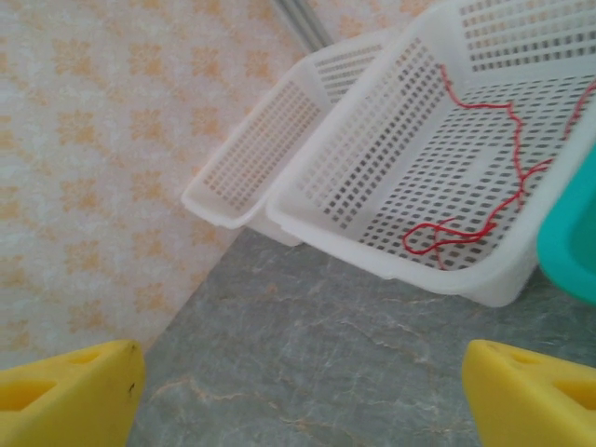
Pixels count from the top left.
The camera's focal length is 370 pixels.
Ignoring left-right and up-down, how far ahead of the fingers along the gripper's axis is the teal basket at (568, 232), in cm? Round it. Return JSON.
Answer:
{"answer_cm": 9}
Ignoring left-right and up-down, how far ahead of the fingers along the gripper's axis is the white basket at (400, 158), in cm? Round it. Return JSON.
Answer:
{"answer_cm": 37}
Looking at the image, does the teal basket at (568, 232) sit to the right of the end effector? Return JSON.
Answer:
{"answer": true}
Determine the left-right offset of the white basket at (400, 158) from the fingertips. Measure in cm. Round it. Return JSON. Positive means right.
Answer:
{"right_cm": 12}
